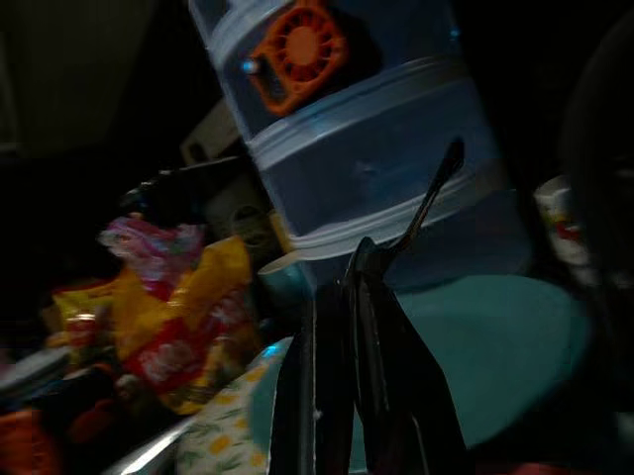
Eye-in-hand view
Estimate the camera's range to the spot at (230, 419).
295 mm.
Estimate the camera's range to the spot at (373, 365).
70 mm.
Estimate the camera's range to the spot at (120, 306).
441 mm.
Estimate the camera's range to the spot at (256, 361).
373 mm.
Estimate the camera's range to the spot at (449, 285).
339 mm.
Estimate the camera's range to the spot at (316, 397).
66 mm.
